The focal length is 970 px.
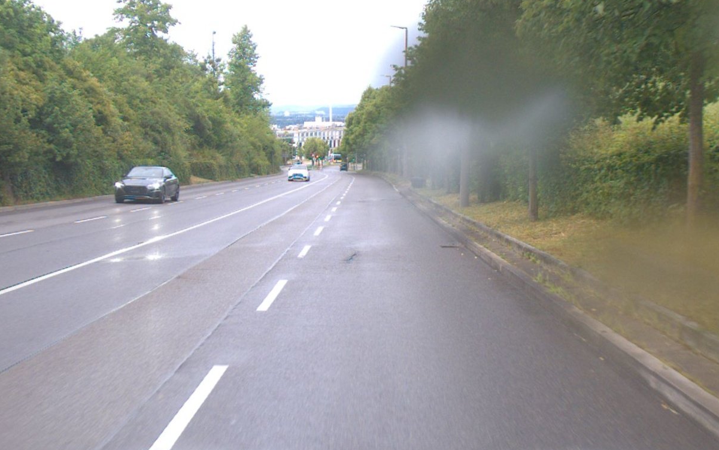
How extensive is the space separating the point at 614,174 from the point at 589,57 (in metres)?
5.49

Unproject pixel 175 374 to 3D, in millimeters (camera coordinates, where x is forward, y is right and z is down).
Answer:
(7287, -1372, 1058)

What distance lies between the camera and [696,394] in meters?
6.26

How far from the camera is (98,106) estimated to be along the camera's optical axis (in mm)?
43570

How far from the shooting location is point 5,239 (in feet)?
62.8

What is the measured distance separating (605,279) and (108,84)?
44.2 metres

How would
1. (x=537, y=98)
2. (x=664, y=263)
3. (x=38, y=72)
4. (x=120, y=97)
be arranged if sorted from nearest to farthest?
1. (x=664, y=263)
2. (x=537, y=98)
3. (x=38, y=72)
4. (x=120, y=97)

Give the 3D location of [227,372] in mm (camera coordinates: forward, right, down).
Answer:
(7472, -1006, 1068)

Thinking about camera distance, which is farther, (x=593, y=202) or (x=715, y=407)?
(x=593, y=202)

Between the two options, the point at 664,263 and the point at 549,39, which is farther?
the point at 549,39

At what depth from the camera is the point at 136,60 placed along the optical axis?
6201 cm

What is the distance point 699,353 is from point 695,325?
463 millimetres

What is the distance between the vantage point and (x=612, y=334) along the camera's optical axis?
333 inches

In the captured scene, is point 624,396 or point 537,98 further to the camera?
point 537,98

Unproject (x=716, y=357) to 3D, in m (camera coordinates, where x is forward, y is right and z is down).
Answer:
(7.03, 2.60, 0.92)

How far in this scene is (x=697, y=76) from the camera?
10.9 metres

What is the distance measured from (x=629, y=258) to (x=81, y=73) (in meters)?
36.1

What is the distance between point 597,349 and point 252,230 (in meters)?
15.6

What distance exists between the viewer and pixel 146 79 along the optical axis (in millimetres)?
58607

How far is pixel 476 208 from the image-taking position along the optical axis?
27730 mm

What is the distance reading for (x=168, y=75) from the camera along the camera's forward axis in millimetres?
68016

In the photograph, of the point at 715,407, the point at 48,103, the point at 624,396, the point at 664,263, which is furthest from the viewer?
the point at 48,103

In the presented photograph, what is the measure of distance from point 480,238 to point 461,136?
11.2 meters
